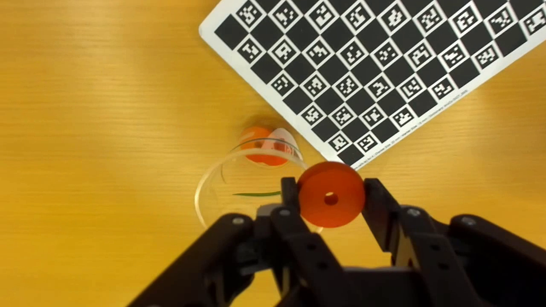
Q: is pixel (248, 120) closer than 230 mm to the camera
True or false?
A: false
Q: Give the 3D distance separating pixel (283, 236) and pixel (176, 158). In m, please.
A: 0.252 m
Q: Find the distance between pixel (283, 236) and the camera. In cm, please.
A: 10.6 cm
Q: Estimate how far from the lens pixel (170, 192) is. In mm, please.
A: 354 mm
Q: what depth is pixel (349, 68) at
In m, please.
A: 0.266 m
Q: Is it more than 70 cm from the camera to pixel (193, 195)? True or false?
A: false
